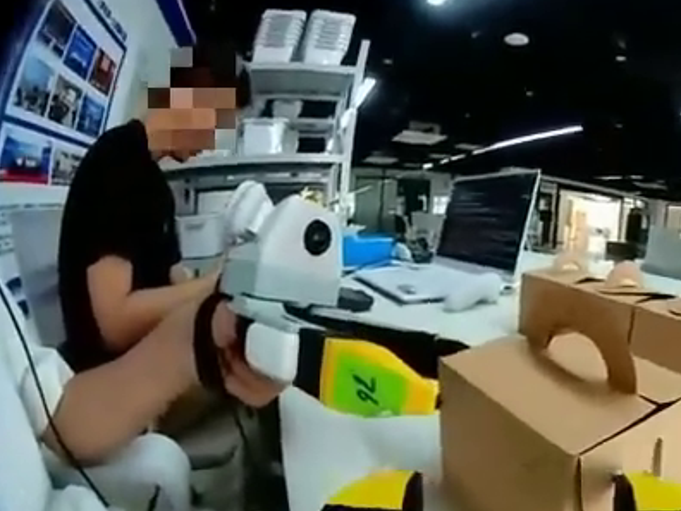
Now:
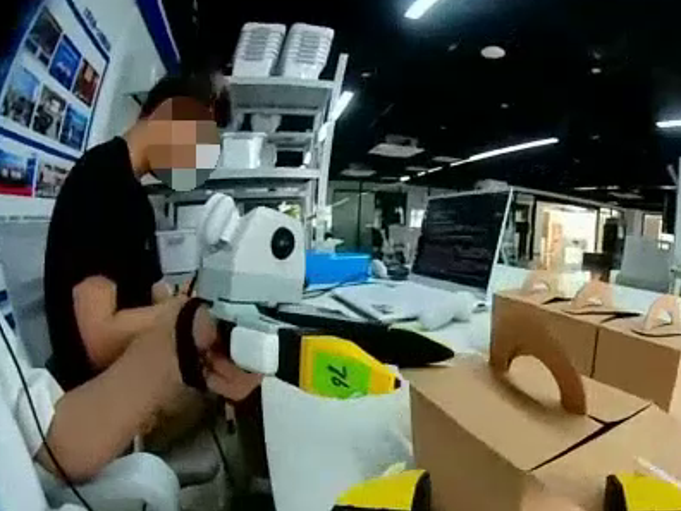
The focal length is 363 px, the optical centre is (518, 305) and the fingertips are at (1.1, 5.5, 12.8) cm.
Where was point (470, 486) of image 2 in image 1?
[501, 473]
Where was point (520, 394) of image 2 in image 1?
[562, 372]
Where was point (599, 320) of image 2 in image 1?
[634, 301]
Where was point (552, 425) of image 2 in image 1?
[601, 406]
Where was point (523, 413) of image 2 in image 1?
[568, 393]
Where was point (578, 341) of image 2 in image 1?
[618, 319]
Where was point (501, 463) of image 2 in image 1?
[543, 447]
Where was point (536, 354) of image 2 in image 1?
[580, 330]
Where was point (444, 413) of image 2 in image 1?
[481, 392]
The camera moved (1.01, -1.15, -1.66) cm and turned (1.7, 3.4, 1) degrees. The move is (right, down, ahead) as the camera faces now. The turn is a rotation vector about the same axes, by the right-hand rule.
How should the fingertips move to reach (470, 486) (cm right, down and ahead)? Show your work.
In image 1: (501, 473)
Lens distortion: too large to triangulate
Estimated depth ≈ 15.9 cm
Right of the camera ≈ -2.3 cm
Down from the camera ≈ 8.7 cm
From the fingertips = (right, down, depth) − fingertips = (-2.3, 8.7, 15.9) − (1.1, 5.5, 12.8) = (-3.4, 3.2, 3.1) cm
Between the fingers? no
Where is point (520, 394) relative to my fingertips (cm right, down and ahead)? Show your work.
In image 1: (562, 372)
Lens distortion: small
With the camera's turn undone = (562, 372) rotated by (-1.7, -3.4, -1) degrees = (542, 382)
Shift in x = 542 − 520 = 22 px
Pixels from centre = 542 − 518 = 24 px
Depth = (focal length × move right − pixels from centre × move ahead) / shift = (363 × 1.01 − 24 × (-1.66)) / 22 = (366.63 − (-39.84)) / 22 = 406.47 / 22 = 18.5 cm
Right of the camera = (x − centre x) × depth / focal length = (520 − 518) × 18.5 / 363 = 0.1 cm
Down from the camera = (y − centre y) × depth / focal length = (394 − 305) × 18.5 / 363 = 4.5 cm
From the fingertips = (right, down, depth) − fingertips = (0.1, 4.5, 18.5) − (1.1, 5.5, 12.8) = (-1.0, -1.0, 5.7) cm
Between the fingers? no
